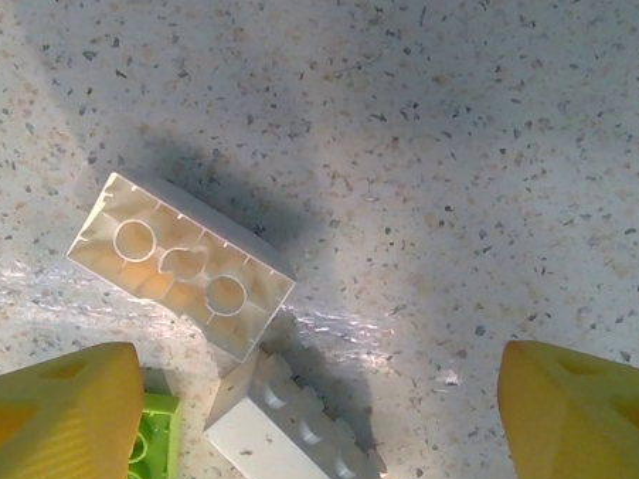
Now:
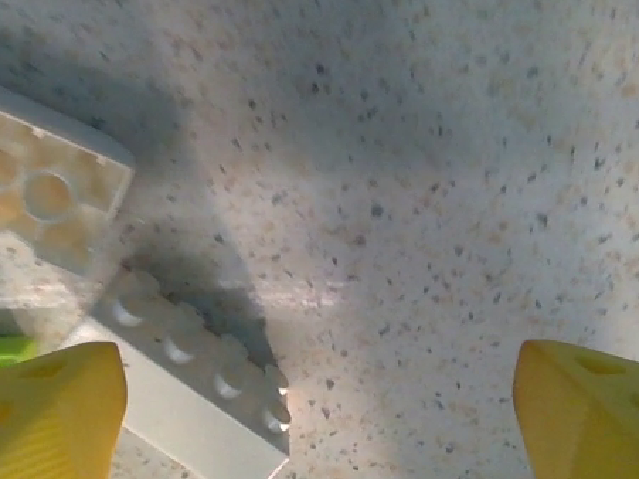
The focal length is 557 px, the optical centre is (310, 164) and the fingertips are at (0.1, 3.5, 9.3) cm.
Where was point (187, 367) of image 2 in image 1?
[315, 448]
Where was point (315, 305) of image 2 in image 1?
[416, 402]
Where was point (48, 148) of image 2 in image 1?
[227, 253]
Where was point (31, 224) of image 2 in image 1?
[207, 313]
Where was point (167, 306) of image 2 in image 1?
[297, 390]
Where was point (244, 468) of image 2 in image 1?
out of view
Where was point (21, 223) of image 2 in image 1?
[196, 309]
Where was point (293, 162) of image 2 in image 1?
[415, 281]
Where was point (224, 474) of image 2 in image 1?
out of view
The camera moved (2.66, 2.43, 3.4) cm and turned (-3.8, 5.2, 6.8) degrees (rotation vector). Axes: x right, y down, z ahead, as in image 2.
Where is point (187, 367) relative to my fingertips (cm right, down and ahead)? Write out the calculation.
Same point in image 1: (315, 448)
Lens distortion: small
Corrected for the turn = (315, 448) rotated by (3.8, -5.2, -6.8) degrees = (296, 404)
Shift in x = 296 - 187 = 109 px
Pixels from centre = 296 - 310 = -14 px
Depth = (focal length × move right - pixels from centre × move ahead) / shift = (557 × 2.66 - (-14) × 3.4) / 109 = (1481.62 - (-47.6)) / 109 = 1529.22 / 109 = 14.0 cm
Right of the camera = (x - centre x) × depth / focal length = (187 - 310) × 14.0 / 557 = -3.1 cm
Down from the camera = (y - centre y) × depth / focal length = (367 - 164) × 14.0 / 557 = 5.1 cm
Offset = (right, down, depth) - fingertips = (-3.1, 5.1, 14.0) - (0.1, 3.5, 9.3) = (-3.2, 1.6, 4.7) cm
Between the fingers? no
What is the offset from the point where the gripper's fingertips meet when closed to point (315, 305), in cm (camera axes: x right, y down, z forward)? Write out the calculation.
Same point in image 1: (416, 402)
Lens distortion: small
Corrected for the turn = (416, 402) rotated by (3.8, -5.2, -6.8) degrees = (387, 346)
Shift in x = 387 - 315 = 72 px
Pixels from centre = 387 - 310 = 77 px
Depth = (focal length × move right - pixels from centre × move ahead) / shift = (557 × 2.66 - 77 × 3.4) / 72 = (1481.62 - 261.8) / 72 = 1219.82 / 72 = 16.9 cm
Right of the camera = (x - centre x) × depth / focal length = (315 - 310) × 16.9 / 557 = 0.2 cm
Down from the camera = (y - centre y) × depth / focal length = (305 - 164) × 16.9 / 557 = 4.3 cm
Offset = (right, down, depth) - fingertips = (0.2, 4.3, 16.9) - (0.1, 3.5, 9.3) = (0.1, 0.8, 7.6) cm
Between the fingers? no
